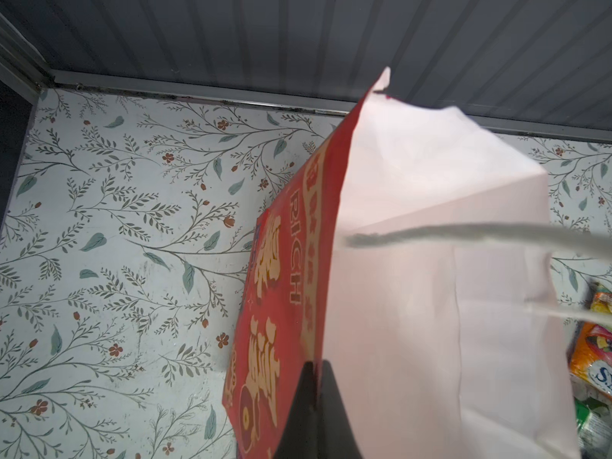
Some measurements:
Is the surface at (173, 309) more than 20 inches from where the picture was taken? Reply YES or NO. NO.
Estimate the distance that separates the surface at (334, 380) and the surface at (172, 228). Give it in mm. 346 millimetres.
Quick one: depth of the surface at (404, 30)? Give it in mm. 332 millimetres.
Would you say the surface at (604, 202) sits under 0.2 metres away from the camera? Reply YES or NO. NO.
